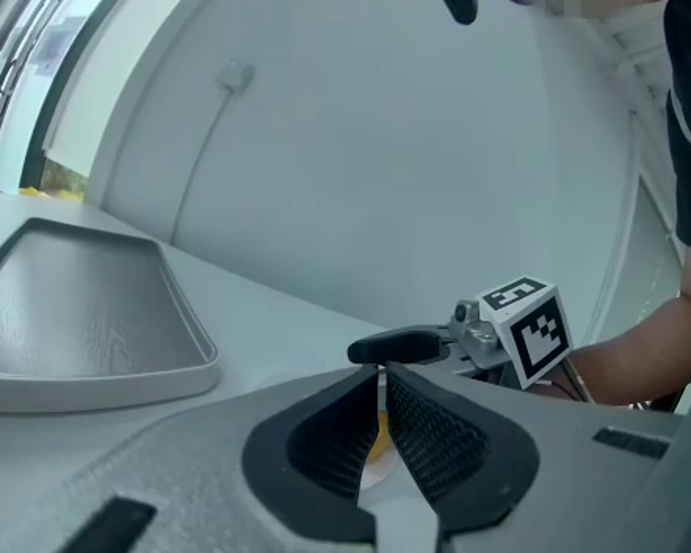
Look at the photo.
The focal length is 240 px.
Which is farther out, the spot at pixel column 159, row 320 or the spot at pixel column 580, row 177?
The spot at pixel column 580, row 177.
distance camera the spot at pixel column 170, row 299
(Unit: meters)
Approx. 0.323 meters.
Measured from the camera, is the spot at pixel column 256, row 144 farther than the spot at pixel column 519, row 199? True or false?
False.
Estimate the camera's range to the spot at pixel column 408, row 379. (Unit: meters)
Approx. 0.092 meters.
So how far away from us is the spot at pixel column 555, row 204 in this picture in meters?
Approx. 0.762 meters.
